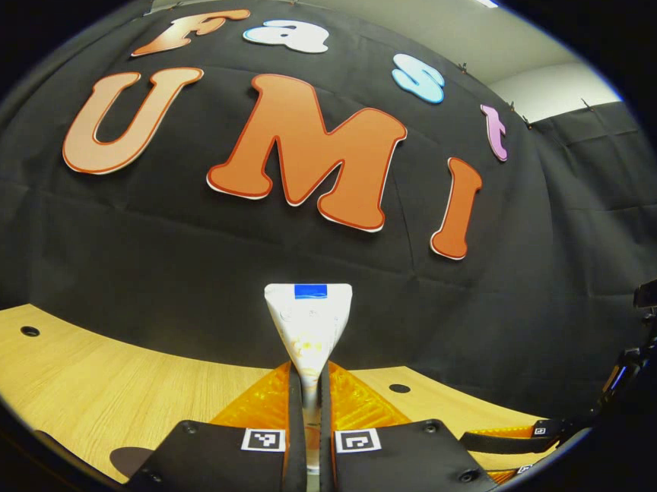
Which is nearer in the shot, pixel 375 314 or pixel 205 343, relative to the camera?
pixel 205 343

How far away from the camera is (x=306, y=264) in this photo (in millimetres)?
474

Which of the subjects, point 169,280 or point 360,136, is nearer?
point 169,280

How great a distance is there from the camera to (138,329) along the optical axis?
1.168ft

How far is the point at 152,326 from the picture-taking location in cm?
36.9

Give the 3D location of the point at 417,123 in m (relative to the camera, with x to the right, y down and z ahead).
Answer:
(0.245, -0.374, 0.546)

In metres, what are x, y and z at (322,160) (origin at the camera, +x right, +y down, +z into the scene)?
(-0.009, -0.195, 0.461)

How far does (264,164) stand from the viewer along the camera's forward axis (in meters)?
0.423

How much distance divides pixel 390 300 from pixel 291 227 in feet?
0.973

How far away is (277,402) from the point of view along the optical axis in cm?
8.0

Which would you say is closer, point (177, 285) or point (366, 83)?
point (177, 285)

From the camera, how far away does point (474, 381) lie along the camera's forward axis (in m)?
0.543

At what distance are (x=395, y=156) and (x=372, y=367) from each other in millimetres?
606

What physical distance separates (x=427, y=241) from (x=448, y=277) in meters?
0.139

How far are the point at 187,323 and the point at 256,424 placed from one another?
43.1 centimetres

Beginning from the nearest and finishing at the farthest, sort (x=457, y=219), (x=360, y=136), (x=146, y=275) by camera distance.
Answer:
(x=146, y=275) → (x=360, y=136) → (x=457, y=219)

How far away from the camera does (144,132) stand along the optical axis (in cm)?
32.4

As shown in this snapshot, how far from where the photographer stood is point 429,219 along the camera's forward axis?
0.565 m

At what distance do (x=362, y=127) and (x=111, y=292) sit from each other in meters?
0.666

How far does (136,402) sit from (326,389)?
373 millimetres

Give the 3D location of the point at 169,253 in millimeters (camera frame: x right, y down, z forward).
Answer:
(-290, 14, 377)

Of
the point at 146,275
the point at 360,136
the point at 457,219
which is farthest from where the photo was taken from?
the point at 457,219

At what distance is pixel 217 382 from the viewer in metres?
0.380
